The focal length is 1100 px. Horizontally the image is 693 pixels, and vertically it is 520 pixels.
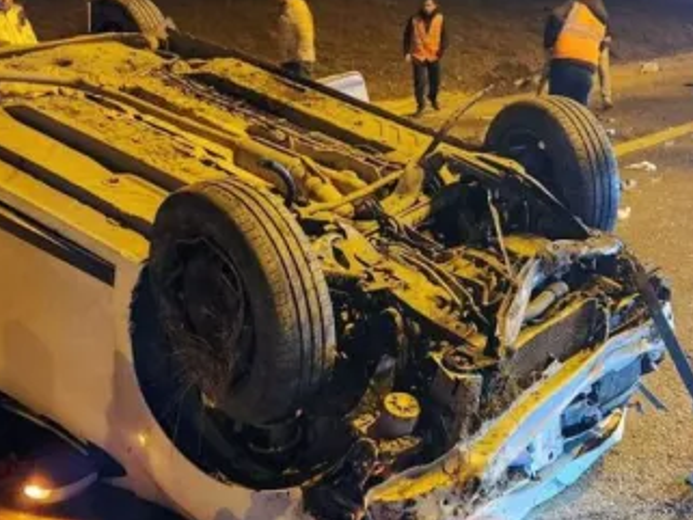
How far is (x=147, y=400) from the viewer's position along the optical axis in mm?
3420

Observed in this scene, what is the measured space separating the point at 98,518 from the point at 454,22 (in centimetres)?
1755

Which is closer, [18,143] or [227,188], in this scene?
[227,188]

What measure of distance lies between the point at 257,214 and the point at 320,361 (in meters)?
0.45

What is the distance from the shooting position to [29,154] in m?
4.00

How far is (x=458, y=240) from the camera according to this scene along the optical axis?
13.3 ft

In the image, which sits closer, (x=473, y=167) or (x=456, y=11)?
(x=473, y=167)

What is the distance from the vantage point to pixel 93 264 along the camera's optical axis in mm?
3445

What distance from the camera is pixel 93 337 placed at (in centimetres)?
347

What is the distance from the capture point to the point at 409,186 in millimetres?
4117

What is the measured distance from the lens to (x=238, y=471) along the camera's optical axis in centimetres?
337

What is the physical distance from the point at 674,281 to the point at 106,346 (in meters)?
4.00

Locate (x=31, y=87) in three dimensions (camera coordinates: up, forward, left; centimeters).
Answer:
(74, 481, 136)

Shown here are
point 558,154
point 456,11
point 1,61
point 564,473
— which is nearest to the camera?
point 564,473

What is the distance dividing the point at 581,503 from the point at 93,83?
9.04 ft

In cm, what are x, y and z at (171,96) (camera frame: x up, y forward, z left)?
(73, 493, 78)

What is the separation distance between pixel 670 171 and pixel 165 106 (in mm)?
5860

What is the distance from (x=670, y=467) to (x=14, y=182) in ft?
8.77

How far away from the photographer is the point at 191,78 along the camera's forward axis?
17.4 feet

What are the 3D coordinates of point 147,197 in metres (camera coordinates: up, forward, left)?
(0.21, 3.78, 0.68)

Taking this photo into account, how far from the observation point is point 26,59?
5.17 meters

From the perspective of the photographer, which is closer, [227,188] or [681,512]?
[227,188]

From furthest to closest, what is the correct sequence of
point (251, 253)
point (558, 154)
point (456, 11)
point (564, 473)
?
point (456, 11) → point (558, 154) → point (564, 473) → point (251, 253)
